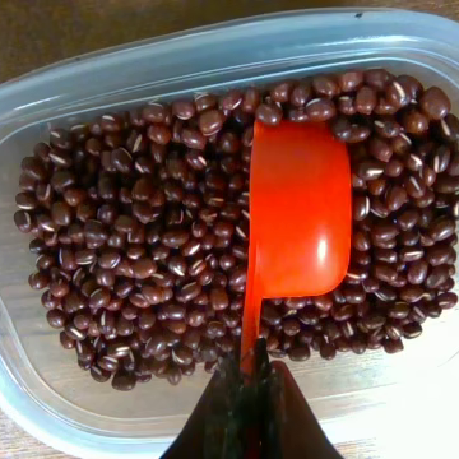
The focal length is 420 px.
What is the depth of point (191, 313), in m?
0.138
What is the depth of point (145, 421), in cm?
21.5
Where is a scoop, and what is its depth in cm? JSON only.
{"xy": [298, 163], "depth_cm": 11.6}
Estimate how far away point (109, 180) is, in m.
0.125
